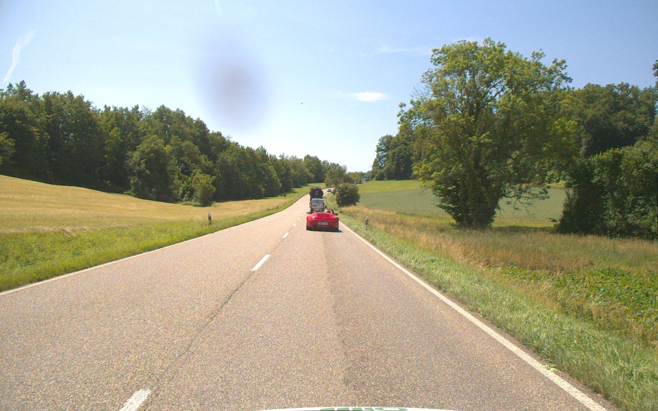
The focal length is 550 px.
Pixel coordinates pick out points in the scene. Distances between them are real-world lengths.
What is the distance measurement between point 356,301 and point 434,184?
2238 inches

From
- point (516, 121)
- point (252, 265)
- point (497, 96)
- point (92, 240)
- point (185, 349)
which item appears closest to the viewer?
point (185, 349)

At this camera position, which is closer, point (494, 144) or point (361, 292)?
point (361, 292)

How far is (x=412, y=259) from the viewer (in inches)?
573

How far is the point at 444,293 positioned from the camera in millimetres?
9983

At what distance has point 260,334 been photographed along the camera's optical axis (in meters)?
6.50

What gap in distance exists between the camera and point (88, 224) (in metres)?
21.7

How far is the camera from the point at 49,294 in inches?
350

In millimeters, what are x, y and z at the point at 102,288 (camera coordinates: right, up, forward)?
(-4020, -1424, 9593)

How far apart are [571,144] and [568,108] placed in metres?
4.66

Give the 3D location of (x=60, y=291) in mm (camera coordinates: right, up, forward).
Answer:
(-4494, -1405, 9069)

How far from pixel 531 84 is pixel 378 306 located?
192ft

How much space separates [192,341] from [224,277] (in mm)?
5218

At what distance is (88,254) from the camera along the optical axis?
565 inches

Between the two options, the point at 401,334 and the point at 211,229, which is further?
the point at 211,229

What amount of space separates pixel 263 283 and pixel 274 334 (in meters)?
4.15

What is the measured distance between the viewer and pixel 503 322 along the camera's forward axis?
23.8ft

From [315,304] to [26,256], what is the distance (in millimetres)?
9234

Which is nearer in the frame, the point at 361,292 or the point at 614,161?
the point at 361,292

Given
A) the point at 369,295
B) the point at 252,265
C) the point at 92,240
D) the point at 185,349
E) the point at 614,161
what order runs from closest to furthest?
the point at 185,349 < the point at 369,295 < the point at 252,265 < the point at 92,240 < the point at 614,161

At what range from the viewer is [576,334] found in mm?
6097

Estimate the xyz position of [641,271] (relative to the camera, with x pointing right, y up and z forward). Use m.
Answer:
(16.29, -3.50, 29.33)

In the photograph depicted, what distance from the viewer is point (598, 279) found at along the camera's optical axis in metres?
22.5
